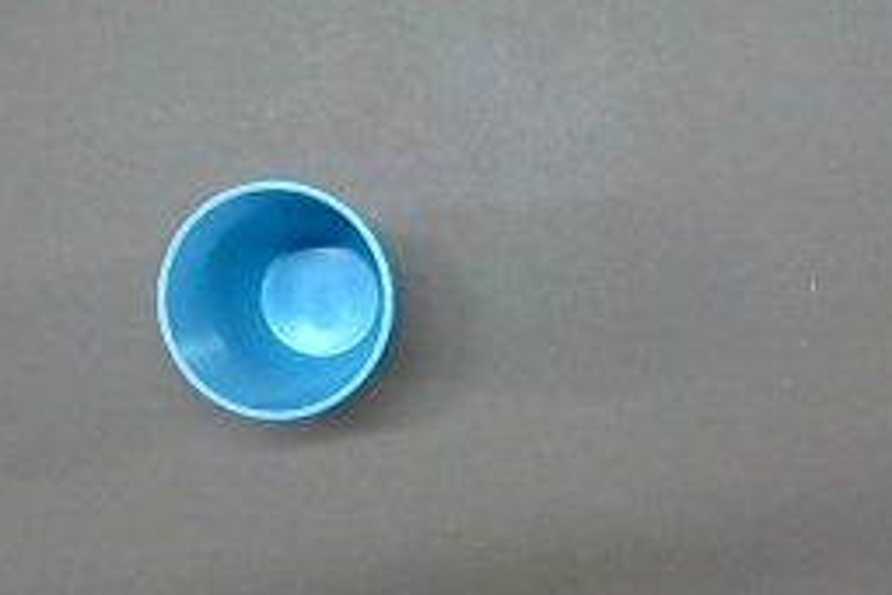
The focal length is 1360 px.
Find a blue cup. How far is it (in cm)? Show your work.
Position in the image: (271, 274)
Endpoints: (276, 183), (276, 418)
Size in pixels = 418 - 183 = 235 px
True size: about 8.7 cm
Depth = focal length * true size / size in pixels = 1360 * 8.7 / 235 = 50.3 cm
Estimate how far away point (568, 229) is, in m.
0.555
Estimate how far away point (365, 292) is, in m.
0.557
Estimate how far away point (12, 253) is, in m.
0.559
